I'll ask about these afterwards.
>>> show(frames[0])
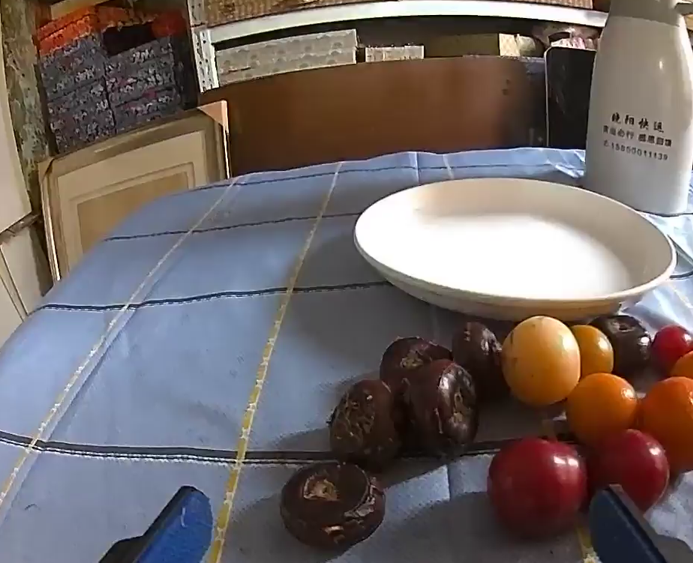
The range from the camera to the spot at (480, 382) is 0.218m.
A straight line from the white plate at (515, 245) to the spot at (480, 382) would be 0.196m long.
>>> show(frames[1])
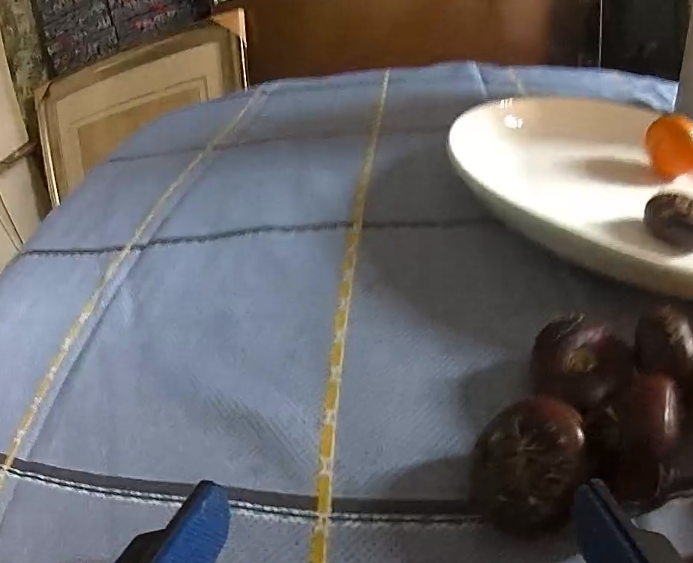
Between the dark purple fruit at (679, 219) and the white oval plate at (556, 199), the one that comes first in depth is the dark purple fruit.
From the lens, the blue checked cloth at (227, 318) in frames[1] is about 0.217m away.
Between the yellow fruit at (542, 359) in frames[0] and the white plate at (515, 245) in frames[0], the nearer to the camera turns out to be the yellow fruit.
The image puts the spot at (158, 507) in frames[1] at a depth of 0.142m.
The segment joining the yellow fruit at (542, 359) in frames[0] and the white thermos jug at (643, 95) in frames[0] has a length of 0.399m.
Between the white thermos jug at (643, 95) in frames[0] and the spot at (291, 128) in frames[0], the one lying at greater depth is the spot at (291, 128) in frames[0].
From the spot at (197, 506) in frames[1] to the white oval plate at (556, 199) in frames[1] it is 0.249m.
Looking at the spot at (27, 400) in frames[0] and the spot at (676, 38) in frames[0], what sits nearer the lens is the spot at (27, 400) in frames[0].
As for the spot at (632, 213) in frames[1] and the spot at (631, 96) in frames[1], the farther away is the spot at (631, 96) in frames[1].
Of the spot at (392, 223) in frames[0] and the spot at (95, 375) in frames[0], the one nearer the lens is the spot at (95, 375) in frames[0].
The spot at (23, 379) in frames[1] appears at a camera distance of 0.205m.
